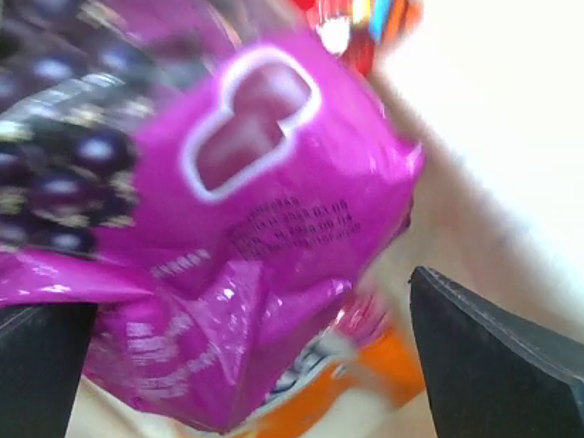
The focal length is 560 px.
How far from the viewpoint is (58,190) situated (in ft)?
0.348

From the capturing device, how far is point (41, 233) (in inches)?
4.37

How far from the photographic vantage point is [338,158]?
0.417 feet

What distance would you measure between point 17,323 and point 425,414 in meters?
0.228

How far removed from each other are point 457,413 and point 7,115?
0.353 ft

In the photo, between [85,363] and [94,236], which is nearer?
[94,236]

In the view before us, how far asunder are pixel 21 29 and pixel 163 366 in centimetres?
8.1

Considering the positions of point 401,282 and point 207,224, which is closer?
point 207,224

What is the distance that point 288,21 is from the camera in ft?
0.430

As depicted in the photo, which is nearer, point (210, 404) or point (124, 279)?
point (124, 279)

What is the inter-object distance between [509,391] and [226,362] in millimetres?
66

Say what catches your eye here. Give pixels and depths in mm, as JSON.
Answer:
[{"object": "purple packet", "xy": [228, 247], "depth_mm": 131}, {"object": "orange packet", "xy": [299, 424], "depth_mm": 282}]

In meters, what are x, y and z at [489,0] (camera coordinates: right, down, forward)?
(0.096, -0.107, 0.275)

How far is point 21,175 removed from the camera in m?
0.103

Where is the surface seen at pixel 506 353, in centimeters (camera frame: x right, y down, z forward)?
(3.6, 2.3, 9.6)

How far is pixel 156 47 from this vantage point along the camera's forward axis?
113 mm

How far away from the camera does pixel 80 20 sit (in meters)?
0.111

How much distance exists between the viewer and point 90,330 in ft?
0.452
